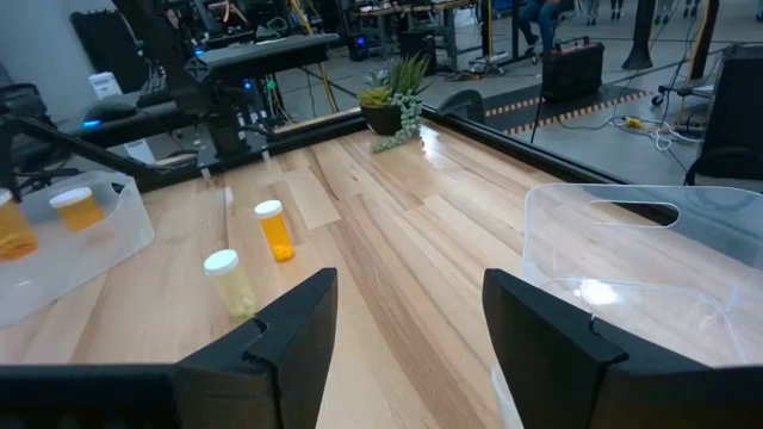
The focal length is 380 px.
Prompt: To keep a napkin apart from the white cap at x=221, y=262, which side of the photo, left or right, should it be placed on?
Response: right

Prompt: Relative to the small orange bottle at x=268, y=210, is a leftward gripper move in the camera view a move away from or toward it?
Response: toward

